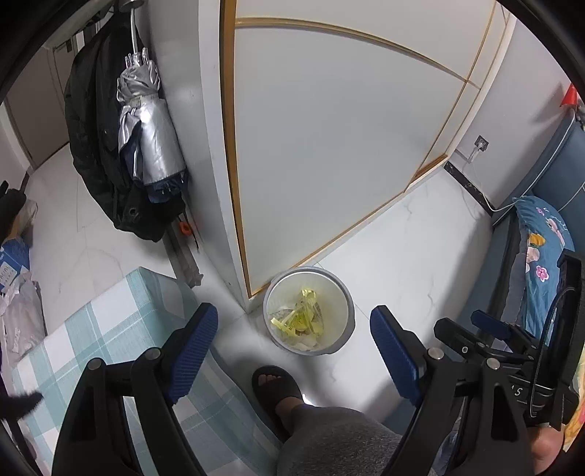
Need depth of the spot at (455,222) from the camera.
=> 0.947 m.
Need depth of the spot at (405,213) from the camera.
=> 0.915 m.
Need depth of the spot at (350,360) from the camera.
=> 0.602 m.
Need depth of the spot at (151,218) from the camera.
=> 0.364 m.
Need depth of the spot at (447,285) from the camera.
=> 0.753 m.
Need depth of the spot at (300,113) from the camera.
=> 0.224 m.
